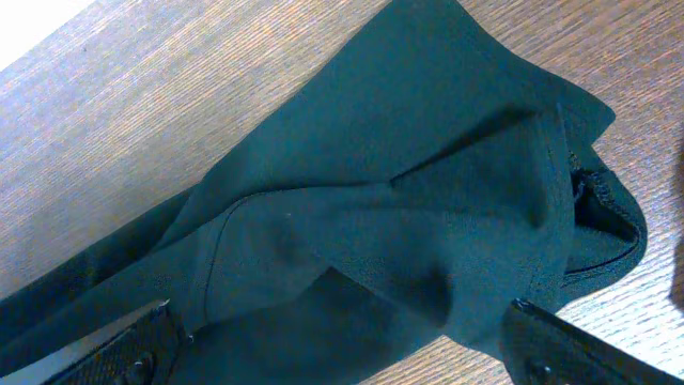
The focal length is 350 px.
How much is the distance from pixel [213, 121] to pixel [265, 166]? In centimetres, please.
It comes to 5.5 cm.
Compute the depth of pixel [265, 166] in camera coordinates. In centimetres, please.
I'd say 19.2 cm.
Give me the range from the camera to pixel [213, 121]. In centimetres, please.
Around 21.7 cm.
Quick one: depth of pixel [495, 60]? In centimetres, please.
It's roughly 17.6 cm from the lens.
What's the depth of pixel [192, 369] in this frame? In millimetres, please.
I'd say 177 mm.
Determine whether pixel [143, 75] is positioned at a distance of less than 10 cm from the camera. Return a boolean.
false
